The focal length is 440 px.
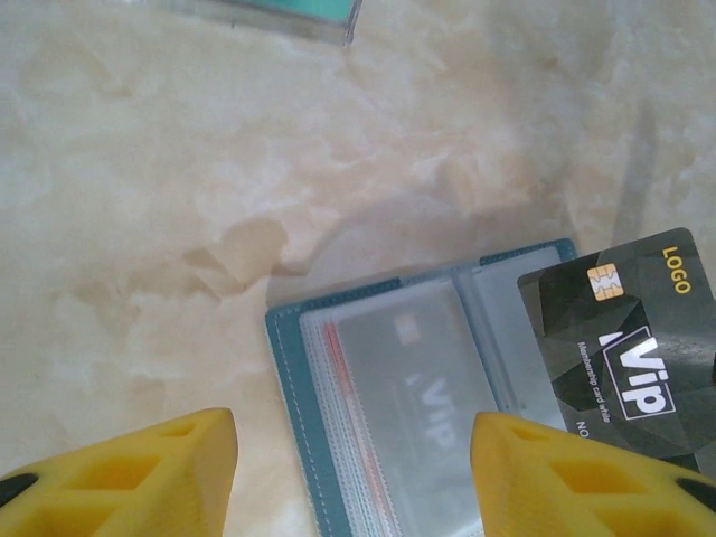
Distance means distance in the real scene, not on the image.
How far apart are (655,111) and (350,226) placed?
240 millimetres

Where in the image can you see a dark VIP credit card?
(627, 336)

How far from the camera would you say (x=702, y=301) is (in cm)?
13.3

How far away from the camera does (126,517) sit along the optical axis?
2.16 inches

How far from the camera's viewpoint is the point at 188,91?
0.572ft

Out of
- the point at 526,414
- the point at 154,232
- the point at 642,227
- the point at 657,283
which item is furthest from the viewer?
the point at 642,227

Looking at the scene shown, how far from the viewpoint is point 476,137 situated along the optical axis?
0.735ft

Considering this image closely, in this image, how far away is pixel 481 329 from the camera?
0.188 meters

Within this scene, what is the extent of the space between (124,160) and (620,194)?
0.258 m

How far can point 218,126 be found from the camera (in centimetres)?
17.6

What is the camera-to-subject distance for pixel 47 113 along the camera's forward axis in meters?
0.154

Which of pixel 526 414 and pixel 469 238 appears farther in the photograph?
pixel 469 238

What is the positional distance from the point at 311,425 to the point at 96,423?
69 mm

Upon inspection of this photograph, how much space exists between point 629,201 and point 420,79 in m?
0.145

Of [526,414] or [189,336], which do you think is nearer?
[189,336]

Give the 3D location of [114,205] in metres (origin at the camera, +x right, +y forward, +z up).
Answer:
(-0.084, 0.155, 0.024)

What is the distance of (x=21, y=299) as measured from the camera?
0.139 metres

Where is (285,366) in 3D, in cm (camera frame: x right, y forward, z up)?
(-2.3, 15.8, -3.4)

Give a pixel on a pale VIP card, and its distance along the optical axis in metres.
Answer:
[431,386], 0.169 metres
